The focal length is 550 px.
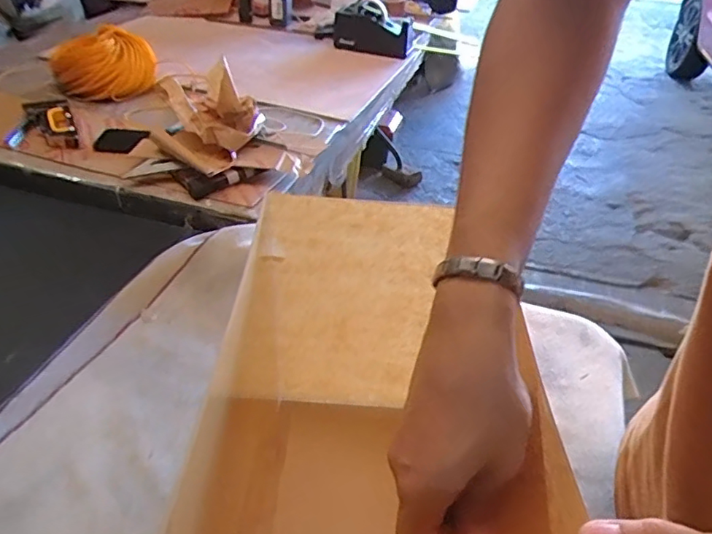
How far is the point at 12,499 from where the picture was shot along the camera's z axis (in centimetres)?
47.9

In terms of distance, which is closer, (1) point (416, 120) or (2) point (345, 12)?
(2) point (345, 12)

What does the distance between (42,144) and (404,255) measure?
79.4cm

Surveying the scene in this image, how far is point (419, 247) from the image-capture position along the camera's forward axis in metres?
0.45

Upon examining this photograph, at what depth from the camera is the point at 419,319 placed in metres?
0.51

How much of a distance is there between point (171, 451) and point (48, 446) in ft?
0.38

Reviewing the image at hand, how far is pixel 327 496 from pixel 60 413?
11.13 inches

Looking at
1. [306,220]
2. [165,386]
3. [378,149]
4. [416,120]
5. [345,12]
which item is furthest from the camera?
[416,120]

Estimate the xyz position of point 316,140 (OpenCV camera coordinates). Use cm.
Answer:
(-7.2, -23.5, 101.2)

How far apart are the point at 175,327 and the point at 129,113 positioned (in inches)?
24.90

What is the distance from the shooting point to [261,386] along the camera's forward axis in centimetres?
57.4

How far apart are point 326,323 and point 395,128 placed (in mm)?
2194

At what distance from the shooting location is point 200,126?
87.5 centimetres

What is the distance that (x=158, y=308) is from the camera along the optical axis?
2.192 feet

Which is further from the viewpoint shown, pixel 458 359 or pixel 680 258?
pixel 680 258

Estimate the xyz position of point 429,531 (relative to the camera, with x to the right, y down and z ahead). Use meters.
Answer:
(0.038, 0.137, 0.283)

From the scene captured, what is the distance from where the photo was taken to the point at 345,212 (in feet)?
1.42

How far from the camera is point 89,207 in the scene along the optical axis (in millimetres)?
872

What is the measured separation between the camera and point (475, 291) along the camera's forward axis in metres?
0.27

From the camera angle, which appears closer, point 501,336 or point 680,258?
point 501,336

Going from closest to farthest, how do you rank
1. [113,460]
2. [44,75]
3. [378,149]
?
[113,460]
[44,75]
[378,149]

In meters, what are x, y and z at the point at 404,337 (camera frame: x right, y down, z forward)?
(0.046, 0.067, 0.519)

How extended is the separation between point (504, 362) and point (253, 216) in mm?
603
